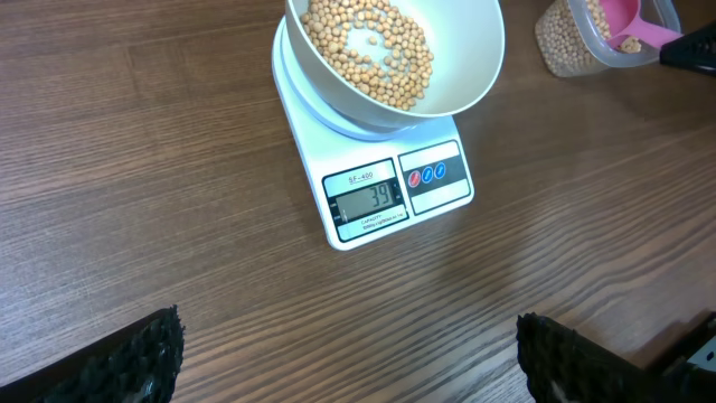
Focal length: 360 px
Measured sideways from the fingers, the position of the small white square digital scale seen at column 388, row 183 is 2.5 cm right.
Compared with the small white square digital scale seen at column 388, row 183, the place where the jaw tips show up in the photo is lower.
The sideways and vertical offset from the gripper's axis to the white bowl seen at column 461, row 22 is 8.5 cm right and 7.4 cm up.
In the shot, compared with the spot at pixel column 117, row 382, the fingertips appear higher.
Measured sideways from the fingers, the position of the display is 1.0 cm right.
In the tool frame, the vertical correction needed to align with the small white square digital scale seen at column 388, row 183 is 4.9 cm down.
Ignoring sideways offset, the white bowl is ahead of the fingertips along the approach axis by 26.7 cm.
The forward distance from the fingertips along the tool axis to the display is 20.1 cm.
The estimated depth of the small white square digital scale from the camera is 30.9 cm.
